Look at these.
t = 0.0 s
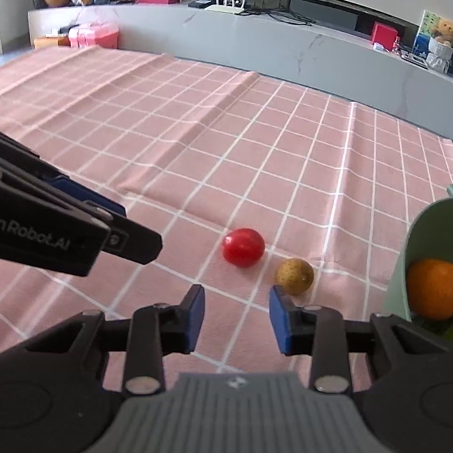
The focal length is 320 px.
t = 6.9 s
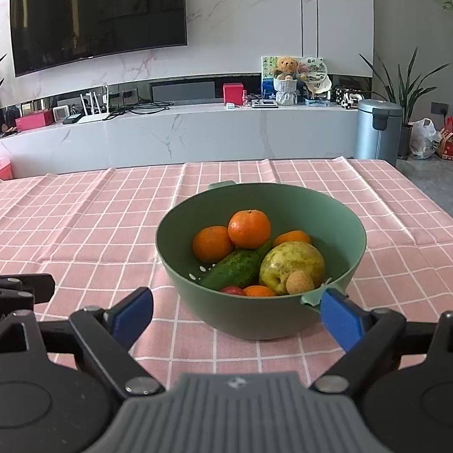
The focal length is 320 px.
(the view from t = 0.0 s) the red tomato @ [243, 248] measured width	2.8 cm
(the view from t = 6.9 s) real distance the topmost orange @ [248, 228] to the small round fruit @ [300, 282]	8.2 cm
